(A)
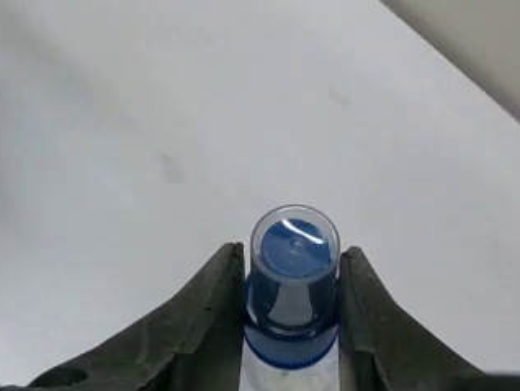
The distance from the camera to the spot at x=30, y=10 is 50 cm.
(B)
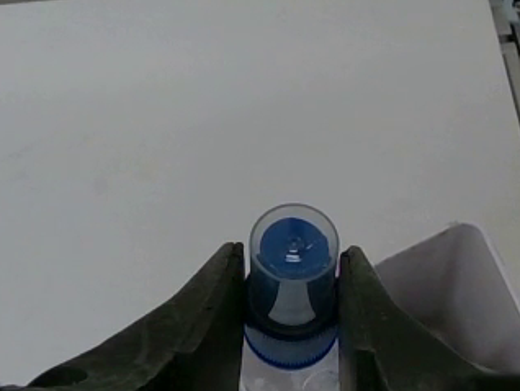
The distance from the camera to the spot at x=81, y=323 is 39 cm.
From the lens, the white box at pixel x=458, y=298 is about 29 cm away.
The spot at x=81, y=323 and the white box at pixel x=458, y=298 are 22 cm apart.
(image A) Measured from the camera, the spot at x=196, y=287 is 12 cm away.
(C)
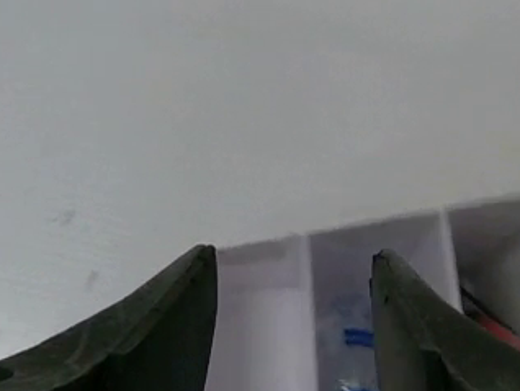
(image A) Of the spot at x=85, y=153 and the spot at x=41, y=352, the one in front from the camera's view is the spot at x=41, y=352.
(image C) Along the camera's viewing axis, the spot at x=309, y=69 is 38 cm out.
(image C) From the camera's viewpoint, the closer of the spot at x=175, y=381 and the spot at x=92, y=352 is the spot at x=92, y=352.
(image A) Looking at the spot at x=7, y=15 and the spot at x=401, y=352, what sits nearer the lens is the spot at x=401, y=352.
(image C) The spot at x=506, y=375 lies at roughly 8 cm from the camera.
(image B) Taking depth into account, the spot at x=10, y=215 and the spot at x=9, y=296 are 6 cm apart.
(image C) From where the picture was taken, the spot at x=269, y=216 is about 35 cm away.
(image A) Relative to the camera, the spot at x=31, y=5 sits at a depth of 50 cm.
